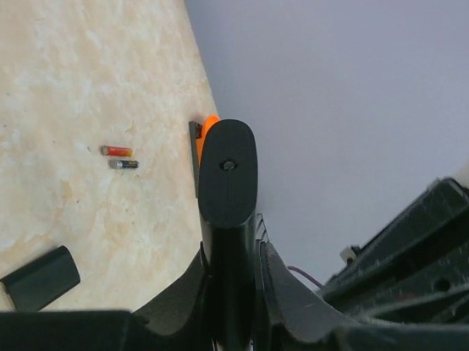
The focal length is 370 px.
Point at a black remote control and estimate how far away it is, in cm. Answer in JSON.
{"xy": [41, 279], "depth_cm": 30.5}
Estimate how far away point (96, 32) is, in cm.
42.2
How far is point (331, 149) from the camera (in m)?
0.75
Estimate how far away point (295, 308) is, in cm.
8.6
